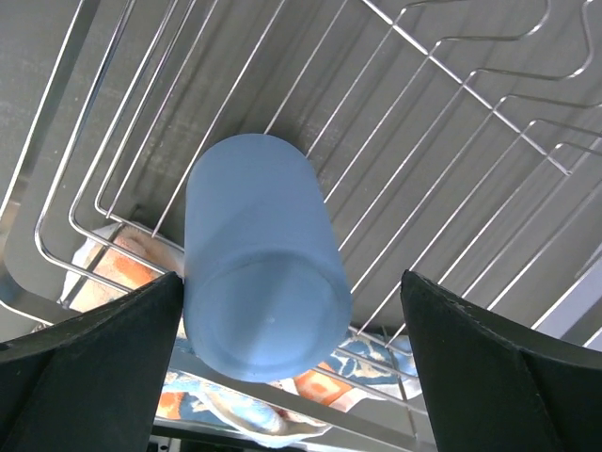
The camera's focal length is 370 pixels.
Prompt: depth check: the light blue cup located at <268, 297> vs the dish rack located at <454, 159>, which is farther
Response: the dish rack

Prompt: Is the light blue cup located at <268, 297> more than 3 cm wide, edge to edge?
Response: yes

